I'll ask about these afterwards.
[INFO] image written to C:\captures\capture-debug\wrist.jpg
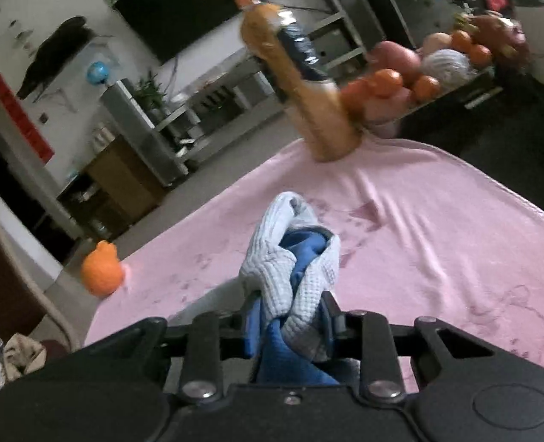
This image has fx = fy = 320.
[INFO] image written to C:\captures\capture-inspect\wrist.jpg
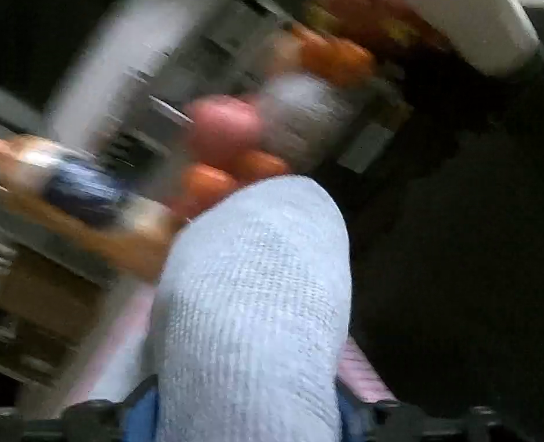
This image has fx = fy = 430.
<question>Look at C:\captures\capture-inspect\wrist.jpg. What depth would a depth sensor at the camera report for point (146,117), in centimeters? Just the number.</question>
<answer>214.2</answer>
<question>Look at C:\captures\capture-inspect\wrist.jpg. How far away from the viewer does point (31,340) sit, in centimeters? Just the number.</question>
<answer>228.4</answer>
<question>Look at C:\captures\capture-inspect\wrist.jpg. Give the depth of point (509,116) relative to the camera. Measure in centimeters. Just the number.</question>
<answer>26.0</answer>
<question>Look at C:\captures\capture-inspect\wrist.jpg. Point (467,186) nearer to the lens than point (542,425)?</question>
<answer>nope</answer>
